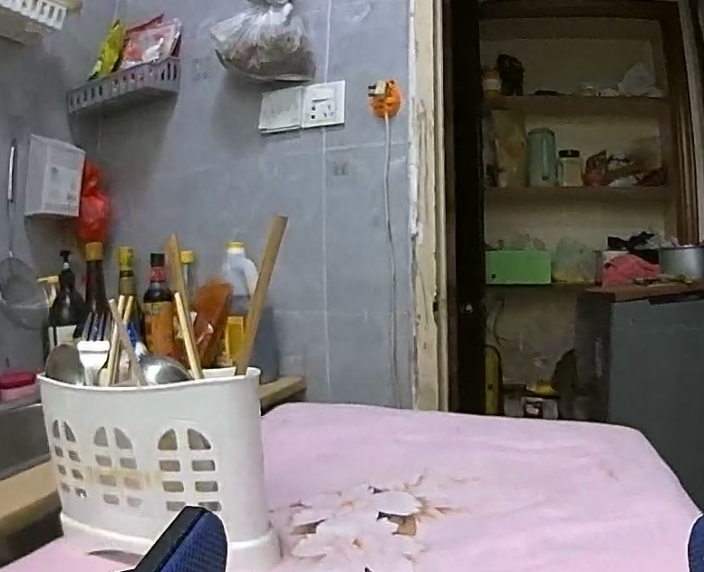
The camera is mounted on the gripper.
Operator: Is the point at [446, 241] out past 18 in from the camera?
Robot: Yes
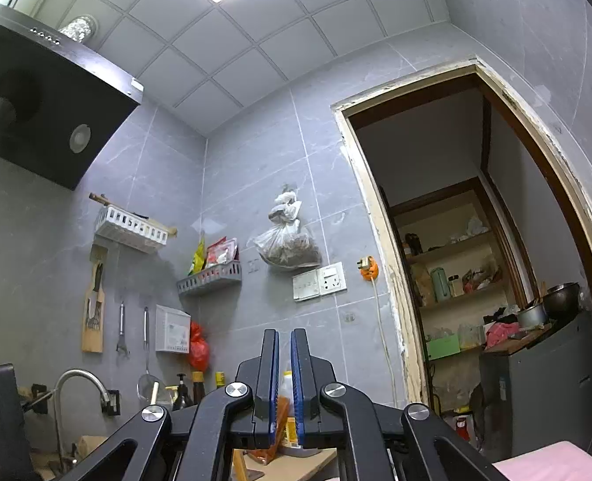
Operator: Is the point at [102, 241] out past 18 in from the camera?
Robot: Yes
